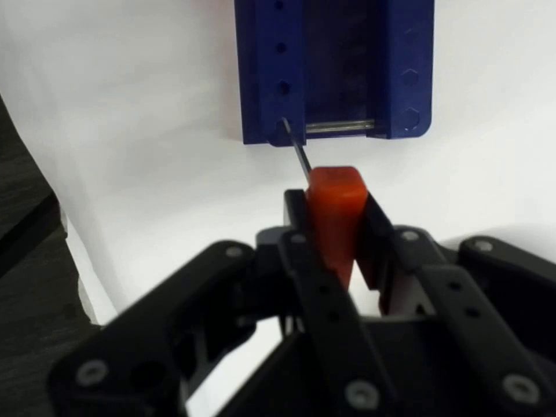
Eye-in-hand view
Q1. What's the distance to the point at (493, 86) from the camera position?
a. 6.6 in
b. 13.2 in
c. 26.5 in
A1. b

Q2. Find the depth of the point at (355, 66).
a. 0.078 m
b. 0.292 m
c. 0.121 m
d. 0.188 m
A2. b

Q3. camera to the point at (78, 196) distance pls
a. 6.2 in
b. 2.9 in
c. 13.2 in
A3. c

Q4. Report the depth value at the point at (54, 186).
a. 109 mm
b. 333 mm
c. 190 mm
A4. b

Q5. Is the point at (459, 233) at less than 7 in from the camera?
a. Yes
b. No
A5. b

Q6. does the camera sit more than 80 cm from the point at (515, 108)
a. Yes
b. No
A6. b

